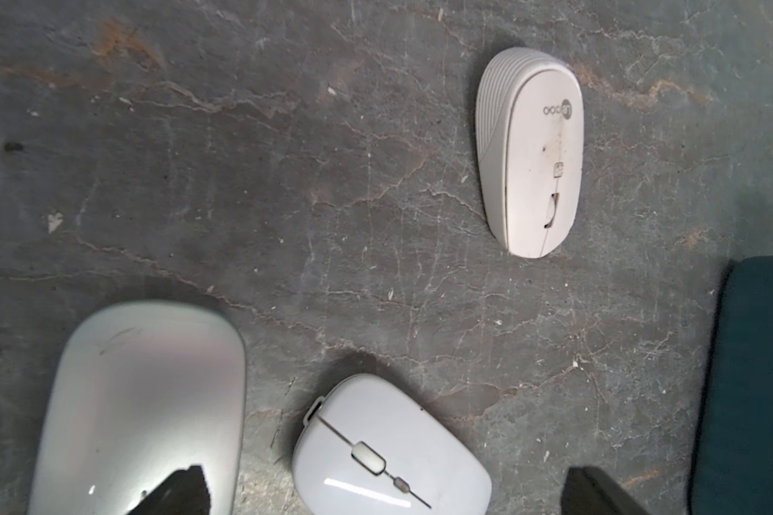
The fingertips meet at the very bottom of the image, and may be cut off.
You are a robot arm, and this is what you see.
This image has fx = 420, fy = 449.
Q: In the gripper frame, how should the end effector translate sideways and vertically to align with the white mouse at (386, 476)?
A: The gripper should go 0.4 centimeters right and 6.0 centimeters down.
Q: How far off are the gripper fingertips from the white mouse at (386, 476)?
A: The white mouse at (386, 476) is 7.8 centimeters away.
